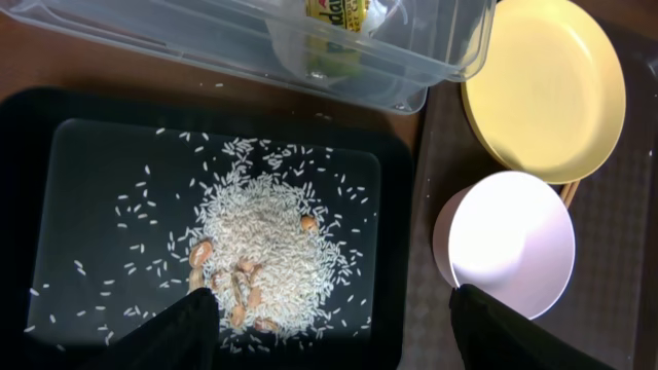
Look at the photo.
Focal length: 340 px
What's the left-right separation from the fingertips to the round yellow plate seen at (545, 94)? Answer in cm. -> right: 21.7 centimeters
quick check: the black tray seen at (74, 132) left or right of the tool tip -> left
